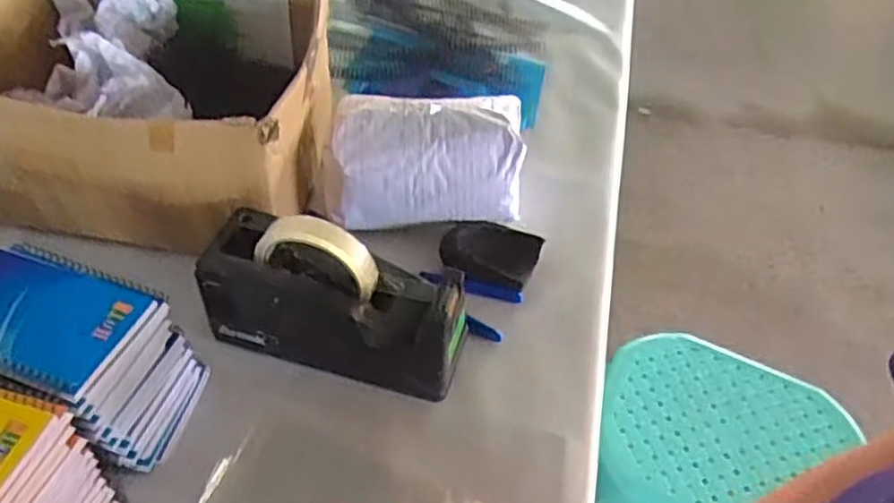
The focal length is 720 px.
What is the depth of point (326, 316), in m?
0.53
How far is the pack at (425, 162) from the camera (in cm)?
67.9
